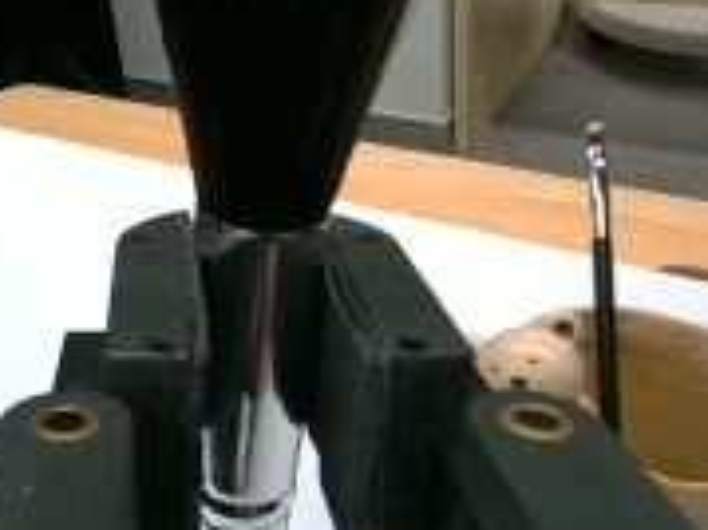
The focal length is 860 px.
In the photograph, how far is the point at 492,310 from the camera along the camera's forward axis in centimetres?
41.2

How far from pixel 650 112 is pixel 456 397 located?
1.834 m

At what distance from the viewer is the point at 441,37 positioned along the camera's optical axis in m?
1.579

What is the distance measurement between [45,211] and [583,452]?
1.584 ft

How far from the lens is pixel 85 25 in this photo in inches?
62.95

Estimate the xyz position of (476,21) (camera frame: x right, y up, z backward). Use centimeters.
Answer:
(20.9, 43.4, -158.7)

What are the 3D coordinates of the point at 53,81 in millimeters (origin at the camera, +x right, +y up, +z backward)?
(-597, 368, -1630)

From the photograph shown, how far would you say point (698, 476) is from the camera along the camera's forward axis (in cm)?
30.0

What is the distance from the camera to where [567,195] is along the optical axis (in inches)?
20.29

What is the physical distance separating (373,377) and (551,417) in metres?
0.015

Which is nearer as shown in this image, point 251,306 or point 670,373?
point 251,306

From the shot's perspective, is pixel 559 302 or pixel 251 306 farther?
pixel 559 302

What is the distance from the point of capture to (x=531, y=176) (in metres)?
0.533

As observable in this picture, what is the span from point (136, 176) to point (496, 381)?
1.139 ft

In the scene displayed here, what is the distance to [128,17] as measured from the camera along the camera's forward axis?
70.87 inches

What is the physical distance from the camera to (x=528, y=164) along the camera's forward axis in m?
1.672

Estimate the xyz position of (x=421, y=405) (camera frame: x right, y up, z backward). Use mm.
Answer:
(5, -12, -79)

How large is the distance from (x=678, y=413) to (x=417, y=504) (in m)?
0.237

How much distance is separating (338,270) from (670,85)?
1925 mm

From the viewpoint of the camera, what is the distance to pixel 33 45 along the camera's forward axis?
1560mm

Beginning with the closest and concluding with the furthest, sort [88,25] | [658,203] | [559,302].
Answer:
[559,302], [658,203], [88,25]

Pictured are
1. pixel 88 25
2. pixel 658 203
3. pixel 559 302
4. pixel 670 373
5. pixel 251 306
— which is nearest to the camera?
pixel 251 306
